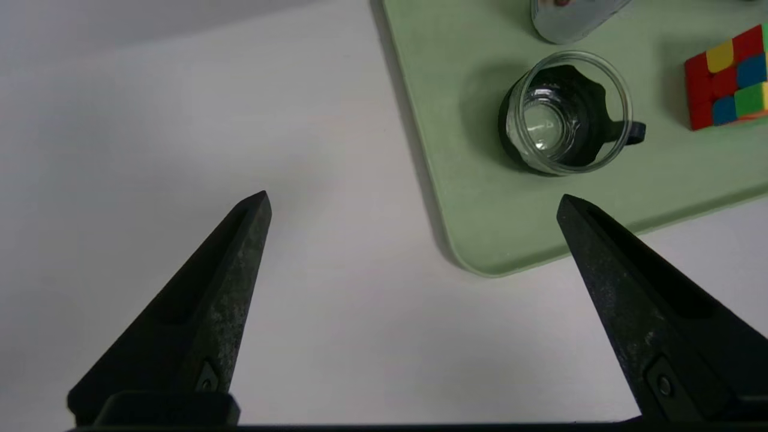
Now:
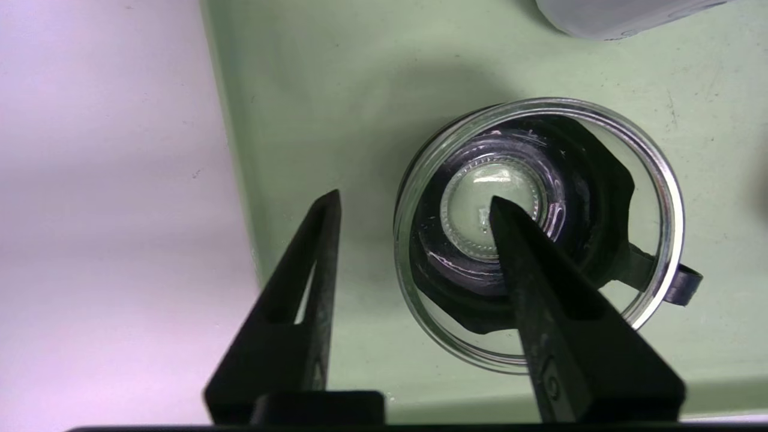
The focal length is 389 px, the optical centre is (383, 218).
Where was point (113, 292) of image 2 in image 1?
[338, 214]
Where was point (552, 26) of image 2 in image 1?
[542, 37]
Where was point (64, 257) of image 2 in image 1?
[309, 197]
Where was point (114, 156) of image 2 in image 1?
[337, 133]
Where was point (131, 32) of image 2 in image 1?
[345, 69]
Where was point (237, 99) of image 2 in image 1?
[402, 93]
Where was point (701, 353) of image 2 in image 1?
[666, 190]
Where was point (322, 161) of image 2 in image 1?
[448, 117]
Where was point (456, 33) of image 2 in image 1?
[501, 48]
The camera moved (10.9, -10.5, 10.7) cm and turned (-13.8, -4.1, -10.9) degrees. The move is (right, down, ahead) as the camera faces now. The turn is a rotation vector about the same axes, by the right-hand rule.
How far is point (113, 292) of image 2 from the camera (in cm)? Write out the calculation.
In image 1: (338, 214)
Lens distortion: small
With the camera's turn undone = (338, 214) rotated by (13.8, 4.1, 10.9) degrees = (376, 113)
Shift in x = 376 - 113 = 263 px
Pixels from centre = 376 - 383 = -7 px
Depth = (focal length × move right - pixels from centre × move ahead) / shift = (389 × 10.9 - (-7) × 10.7) / 263 = (4240.1 - (-74.9)) / 263 = 4315 / 263 = 16.4 cm
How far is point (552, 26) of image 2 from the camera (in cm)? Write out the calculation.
In image 1: (542, 37)
Lens distortion: small
With the camera's turn undone = (542, 37) rotated by (13.8, 4.1, 10.9) degrees = (651, -58)
Shift in x = 651 - 552 = 99 px
Pixels from centre = 651 - 383 = 268 px
Depth = (focal length × move right - pixels from centre × move ahead) / shift = (389 × 10.9 - 268 × 10.7) / 99 = (4240.1 - 2867.6) / 99 = 1372.5 / 99 = 13.9 cm
